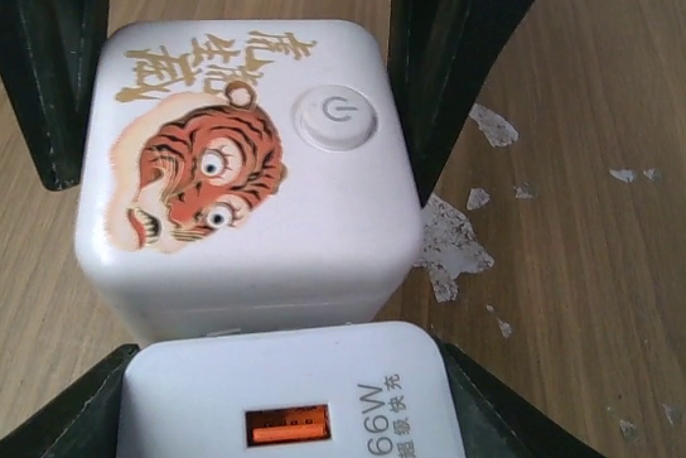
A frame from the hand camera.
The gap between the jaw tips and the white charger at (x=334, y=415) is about 26 millimeters.
